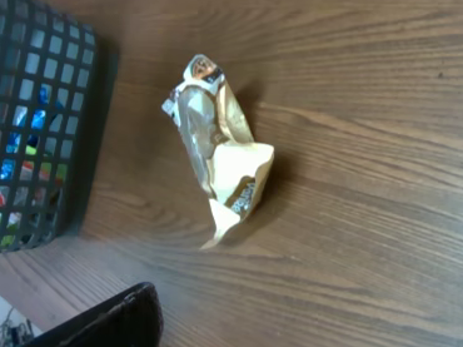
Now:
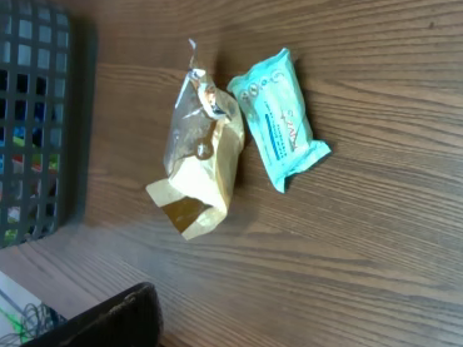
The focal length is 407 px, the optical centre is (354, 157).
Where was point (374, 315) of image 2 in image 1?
[367, 344]
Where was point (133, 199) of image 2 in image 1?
[134, 216]
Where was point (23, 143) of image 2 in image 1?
[34, 151]
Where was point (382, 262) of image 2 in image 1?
[379, 292]
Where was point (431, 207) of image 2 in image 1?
[429, 241]
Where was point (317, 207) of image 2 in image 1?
[319, 235]
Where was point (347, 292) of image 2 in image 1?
[342, 320]
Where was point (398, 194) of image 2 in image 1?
[399, 228]
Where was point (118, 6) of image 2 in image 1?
[143, 32]
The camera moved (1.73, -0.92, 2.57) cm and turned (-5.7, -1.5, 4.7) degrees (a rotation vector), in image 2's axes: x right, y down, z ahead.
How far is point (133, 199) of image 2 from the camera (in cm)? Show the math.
In image 1: (134, 216)
Lens distortion: small
Without the rotation = (134, 216) rotated by (5.7, 1.5, -4.7) degrees = (154, 192)
Shift in x = 154 - 133 = 21 px
Pixels from centre = 154 - 354 = -200 px
Depth = (focal length * move right - pixels from centre * move ahead) / shift = (407 * 1.73 - (-200) * 2.57) / 21 = (704.11 - (-514)) / 21 = 1218.11 / 21 = 58.0 cm
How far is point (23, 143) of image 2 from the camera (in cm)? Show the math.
In image 1: (34, 151)
Lens distortion: too large to triangulate
Depth: about 54.7 cm
